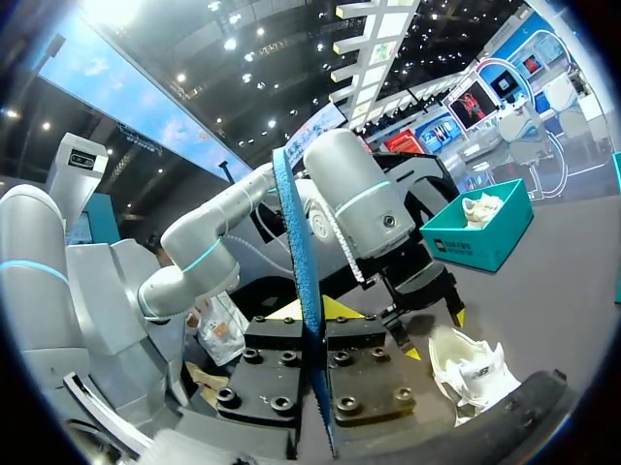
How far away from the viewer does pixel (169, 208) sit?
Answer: It's 5.86 meters away.
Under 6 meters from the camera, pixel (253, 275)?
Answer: yes
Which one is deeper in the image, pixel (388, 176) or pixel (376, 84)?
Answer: Pixel (376, 84) is the more distant one.
